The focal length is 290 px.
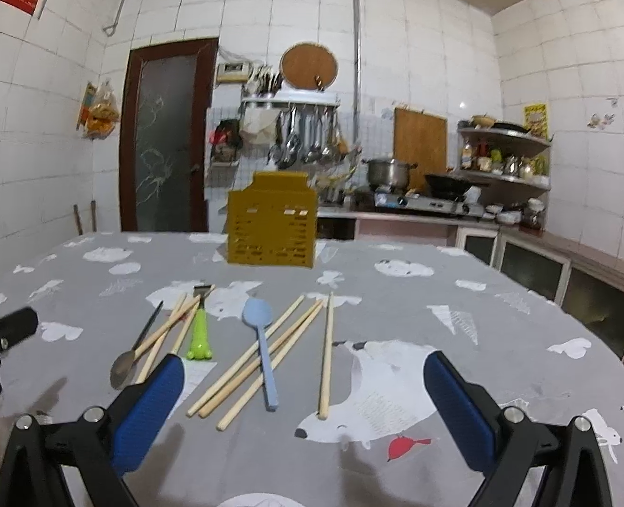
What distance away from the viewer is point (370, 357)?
249 mm

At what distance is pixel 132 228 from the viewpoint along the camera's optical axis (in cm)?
169.7

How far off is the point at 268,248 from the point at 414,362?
321 mm

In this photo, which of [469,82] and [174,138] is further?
[469,82]

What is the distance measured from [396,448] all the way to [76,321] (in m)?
0.352

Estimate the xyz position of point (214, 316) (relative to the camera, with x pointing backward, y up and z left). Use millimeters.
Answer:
(-308, -70, 109)

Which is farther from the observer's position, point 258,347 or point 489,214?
point 489,214

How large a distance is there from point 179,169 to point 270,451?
185.1 centimetres

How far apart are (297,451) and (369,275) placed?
35.1 cm

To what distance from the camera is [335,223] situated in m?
1.389

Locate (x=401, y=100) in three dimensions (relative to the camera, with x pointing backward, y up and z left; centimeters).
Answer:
(-173.6, 106.4, -62.0)

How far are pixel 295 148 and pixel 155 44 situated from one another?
1.290 m

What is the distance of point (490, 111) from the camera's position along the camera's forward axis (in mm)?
1840

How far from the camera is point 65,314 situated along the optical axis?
0.845ft

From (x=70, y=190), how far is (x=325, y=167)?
1643 millimetres

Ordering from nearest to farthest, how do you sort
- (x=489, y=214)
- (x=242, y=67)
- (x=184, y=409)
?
(x=184, y=409), (x=242, y=67), (x=489, y=214)

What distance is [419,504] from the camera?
103 millimetres

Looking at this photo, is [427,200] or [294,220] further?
[427,200]

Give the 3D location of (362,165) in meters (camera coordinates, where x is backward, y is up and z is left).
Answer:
(-1.789, 0.571, -0.327)

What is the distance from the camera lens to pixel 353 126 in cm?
173.5

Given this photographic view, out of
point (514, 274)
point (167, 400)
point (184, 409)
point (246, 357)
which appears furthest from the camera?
point (514, 274)

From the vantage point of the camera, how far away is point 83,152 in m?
1.394

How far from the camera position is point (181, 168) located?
1666 millimetres
